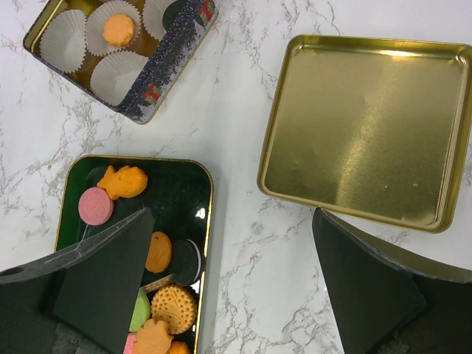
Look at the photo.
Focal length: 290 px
<question>To bring the fish-shaped orange cookie near (128,182) to the middle of the view, should the viewport pan right or left?</question>
<answer>left</answer>
<question>Is the fish-shaped orange cookie near (128,182) farther from the left or right edge of the photo?</question>
<answer>right</answer>
